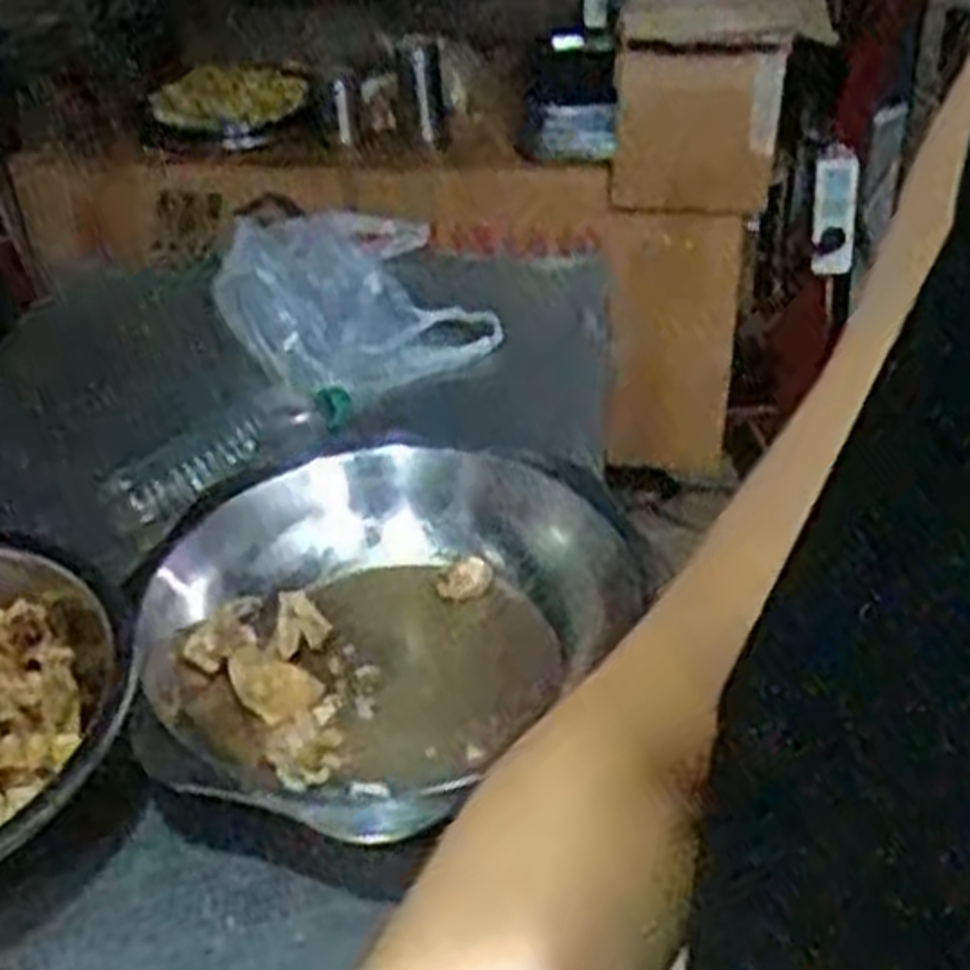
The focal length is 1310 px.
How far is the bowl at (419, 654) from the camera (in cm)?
87.2
